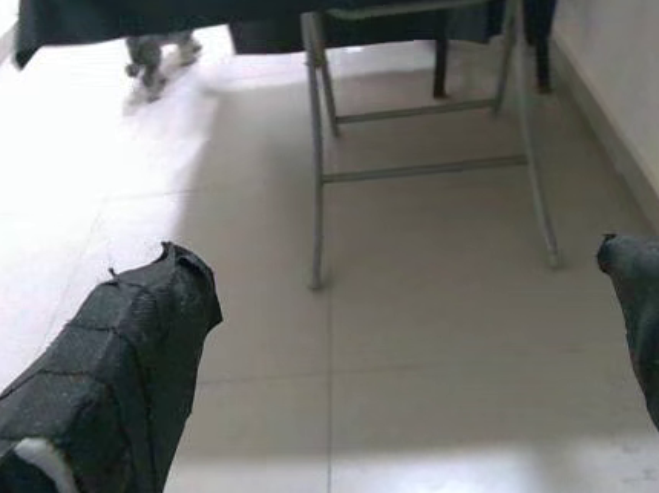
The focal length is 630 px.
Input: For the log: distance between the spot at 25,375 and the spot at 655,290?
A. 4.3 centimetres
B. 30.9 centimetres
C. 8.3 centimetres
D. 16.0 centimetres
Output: C
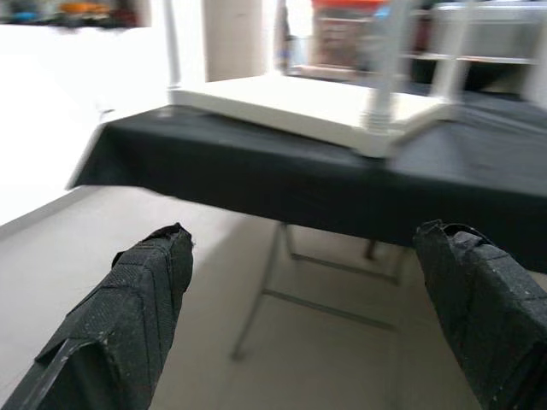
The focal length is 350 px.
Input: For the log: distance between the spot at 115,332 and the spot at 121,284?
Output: 1.2 centimetres
